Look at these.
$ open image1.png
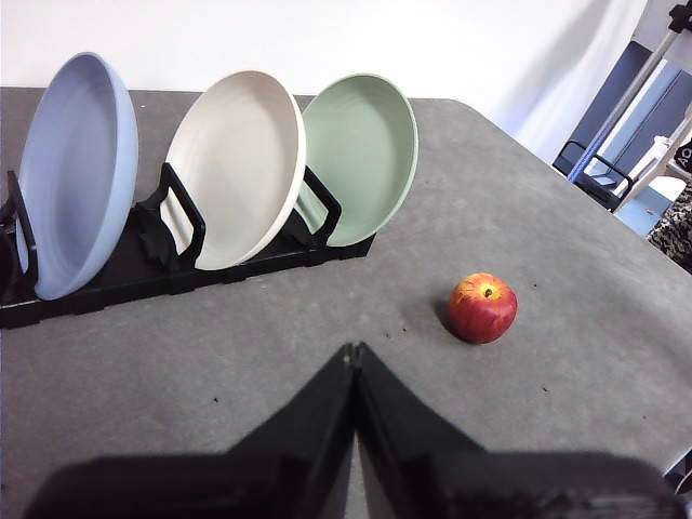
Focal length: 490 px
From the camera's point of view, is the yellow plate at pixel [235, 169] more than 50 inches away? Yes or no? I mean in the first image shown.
no
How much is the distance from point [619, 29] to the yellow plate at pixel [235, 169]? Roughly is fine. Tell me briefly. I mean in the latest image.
About 50 inches, straight-line.
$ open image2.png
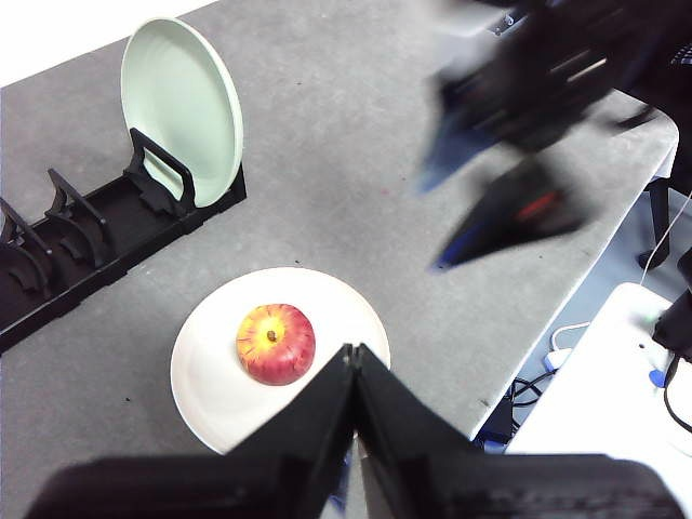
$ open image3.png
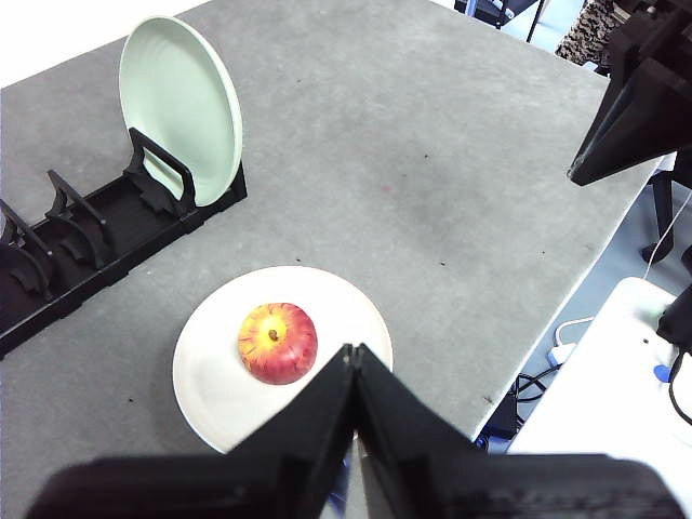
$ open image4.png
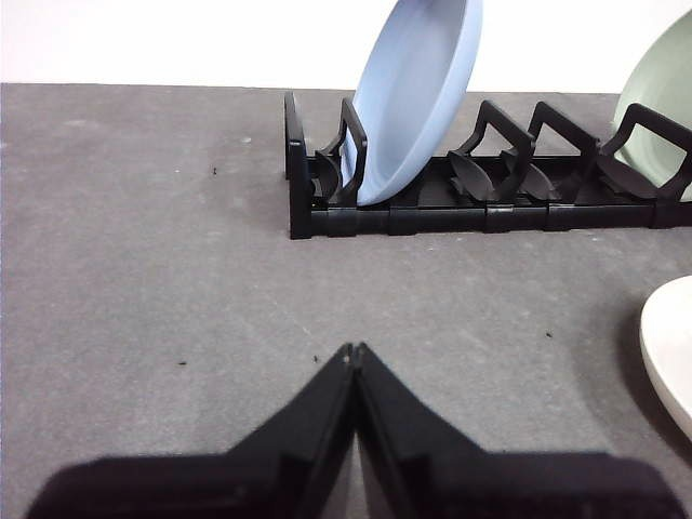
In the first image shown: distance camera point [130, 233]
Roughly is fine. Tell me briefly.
20 inches from the camera.
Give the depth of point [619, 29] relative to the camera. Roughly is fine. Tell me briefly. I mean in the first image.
Close to 52 inches.
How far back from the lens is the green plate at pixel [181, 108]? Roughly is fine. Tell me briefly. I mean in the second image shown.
About 22 inches.
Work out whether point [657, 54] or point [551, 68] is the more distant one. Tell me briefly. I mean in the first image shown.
Point [551, 68] is the farther one.
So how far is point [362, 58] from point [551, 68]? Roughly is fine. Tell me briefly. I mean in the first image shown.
Approximately 24 inches.
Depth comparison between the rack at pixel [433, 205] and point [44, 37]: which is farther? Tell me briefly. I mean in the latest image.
It would be point [44, 37].
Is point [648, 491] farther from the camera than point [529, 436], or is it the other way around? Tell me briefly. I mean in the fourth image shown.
Point [529, 436] is farther.
